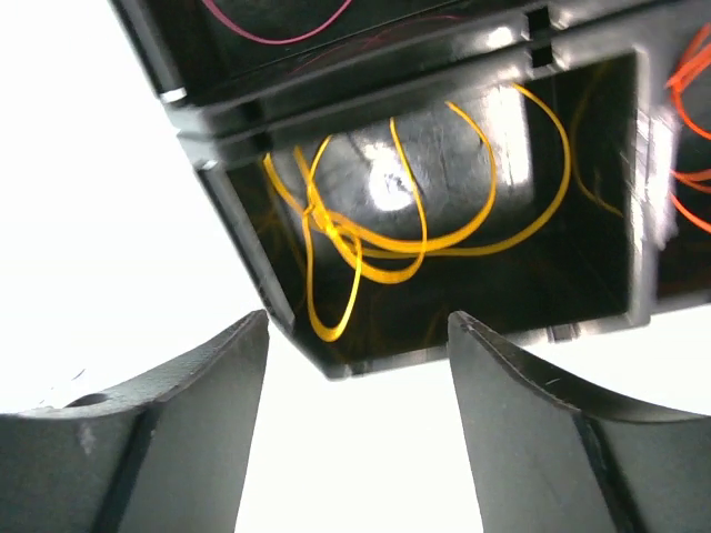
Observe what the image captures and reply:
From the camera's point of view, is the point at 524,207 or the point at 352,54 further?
the point at 524,207

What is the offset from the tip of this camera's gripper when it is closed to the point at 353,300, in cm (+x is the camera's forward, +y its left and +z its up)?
(8.5, 0.2, 0.0)

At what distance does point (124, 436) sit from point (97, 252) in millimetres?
247

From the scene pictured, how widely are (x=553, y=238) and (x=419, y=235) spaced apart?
0.232 ft

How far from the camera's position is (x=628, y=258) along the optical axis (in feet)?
0.536

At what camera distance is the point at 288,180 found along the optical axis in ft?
0.768

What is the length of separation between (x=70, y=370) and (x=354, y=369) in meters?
0.246

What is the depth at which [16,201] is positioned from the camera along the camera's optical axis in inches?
9.87

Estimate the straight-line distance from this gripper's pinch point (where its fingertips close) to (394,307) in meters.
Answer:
0.074

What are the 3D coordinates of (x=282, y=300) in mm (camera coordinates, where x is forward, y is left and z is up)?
(227, 41, -16)

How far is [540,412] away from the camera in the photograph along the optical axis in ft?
0.240

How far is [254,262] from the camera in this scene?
218 mm

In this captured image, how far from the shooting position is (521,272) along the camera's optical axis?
216 mm

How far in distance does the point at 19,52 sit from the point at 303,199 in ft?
0.503

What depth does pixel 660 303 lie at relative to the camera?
177 mm

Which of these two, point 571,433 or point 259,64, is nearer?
point 571,433

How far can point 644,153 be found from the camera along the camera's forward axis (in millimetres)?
140

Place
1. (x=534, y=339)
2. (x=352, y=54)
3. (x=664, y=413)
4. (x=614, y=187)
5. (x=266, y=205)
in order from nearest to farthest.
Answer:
(x=664, y=413), (x=352, y=54), (x=614, y=187), (x=534, y=339), (x=266, y=205)

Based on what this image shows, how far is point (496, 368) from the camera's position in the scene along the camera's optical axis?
0.317 ft

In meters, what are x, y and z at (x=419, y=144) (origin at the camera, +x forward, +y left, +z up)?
(0.221, -0.030, 0.064)

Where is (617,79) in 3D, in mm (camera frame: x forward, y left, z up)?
(140, -84, 62)

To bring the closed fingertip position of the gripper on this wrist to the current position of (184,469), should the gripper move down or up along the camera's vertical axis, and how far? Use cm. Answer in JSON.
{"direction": "down", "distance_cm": 2.0}

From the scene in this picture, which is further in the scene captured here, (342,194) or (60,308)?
(60,308)

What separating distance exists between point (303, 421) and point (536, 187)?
244 millimetres

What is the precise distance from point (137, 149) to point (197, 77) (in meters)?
0.076

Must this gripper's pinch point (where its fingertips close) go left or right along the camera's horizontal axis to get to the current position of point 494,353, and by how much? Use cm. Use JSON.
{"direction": "right", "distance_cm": 3.3}

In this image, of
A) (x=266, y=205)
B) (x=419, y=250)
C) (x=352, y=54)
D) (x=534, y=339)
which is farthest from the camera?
(x=419, y=250)
